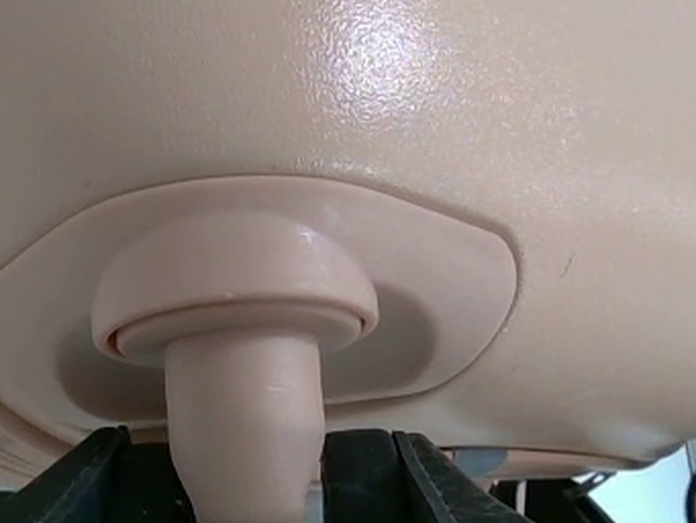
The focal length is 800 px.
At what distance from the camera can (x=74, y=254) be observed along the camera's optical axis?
11.9cm

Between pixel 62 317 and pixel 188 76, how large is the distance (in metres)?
0.04

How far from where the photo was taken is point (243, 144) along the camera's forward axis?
0.380 ft

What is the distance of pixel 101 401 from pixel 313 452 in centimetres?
4.7

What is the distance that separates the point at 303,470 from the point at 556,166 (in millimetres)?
71

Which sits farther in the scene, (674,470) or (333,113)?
(674,470)

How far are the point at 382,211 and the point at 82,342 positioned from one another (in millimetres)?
54

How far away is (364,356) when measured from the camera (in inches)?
5.71

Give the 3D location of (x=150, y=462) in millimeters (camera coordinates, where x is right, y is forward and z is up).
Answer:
(-31, 122, -32)

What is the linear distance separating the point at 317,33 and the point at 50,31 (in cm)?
3.8

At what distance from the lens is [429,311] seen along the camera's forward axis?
13.8 cm

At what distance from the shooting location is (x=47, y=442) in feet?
0.50

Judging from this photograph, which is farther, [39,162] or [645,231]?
[645,231]

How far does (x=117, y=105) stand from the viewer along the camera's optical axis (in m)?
0.11

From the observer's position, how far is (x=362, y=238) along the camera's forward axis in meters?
0.12

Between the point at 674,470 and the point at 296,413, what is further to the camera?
the point at 674,470

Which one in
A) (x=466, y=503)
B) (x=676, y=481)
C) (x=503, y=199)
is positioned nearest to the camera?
(x=466, y=503)

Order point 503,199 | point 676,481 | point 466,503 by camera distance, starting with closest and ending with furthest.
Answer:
point 466,503
point 503,199
point 676,481

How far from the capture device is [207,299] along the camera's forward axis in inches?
4.42

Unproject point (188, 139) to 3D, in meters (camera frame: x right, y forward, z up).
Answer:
(-0.023, 0.115, 0.017)

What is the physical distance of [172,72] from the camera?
0.12m

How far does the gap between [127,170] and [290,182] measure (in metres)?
0.02

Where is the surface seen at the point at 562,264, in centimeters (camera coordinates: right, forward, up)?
(3.9, 15.0, -0.1)
